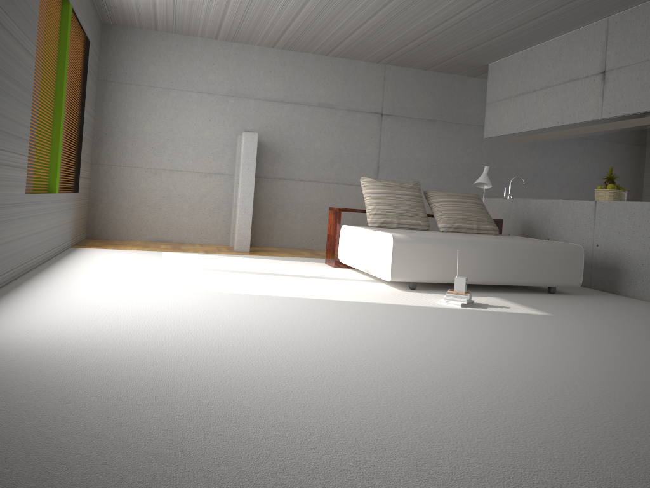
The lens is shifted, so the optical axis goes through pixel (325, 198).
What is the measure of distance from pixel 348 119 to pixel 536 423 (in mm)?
7458

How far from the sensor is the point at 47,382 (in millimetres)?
2154

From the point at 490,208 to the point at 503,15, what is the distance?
3.03 metres

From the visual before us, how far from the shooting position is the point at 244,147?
782 centimetres

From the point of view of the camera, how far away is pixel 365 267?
5744 mm

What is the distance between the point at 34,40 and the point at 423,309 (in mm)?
3672

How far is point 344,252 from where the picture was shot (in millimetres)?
6420

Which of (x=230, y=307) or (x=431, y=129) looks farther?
(x=431, y=129)

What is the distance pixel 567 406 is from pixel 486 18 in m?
5.54

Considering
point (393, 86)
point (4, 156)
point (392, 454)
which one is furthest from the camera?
point (393, 86)

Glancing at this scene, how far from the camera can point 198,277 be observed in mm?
5113

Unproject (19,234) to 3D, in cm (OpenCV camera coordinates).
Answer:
(-237, 28, 435)

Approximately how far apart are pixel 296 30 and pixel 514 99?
330 centimetres

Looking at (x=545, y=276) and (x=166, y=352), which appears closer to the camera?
(x=166, y=352)

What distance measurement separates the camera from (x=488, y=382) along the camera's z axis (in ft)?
8.43

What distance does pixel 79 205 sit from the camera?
7240 mm

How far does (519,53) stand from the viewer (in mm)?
8138

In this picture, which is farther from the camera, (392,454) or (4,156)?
(4,156)

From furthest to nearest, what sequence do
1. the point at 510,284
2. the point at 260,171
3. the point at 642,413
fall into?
1. the point at 260,171
2. the point at 510,284
3. the point at 642,413

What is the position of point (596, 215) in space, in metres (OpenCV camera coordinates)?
(3.13, 0.19, 6.47)

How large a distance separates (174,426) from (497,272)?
4237 millimetres

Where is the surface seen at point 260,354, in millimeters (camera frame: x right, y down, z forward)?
(-317, 763, 2760)

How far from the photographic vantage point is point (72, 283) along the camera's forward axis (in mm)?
4376
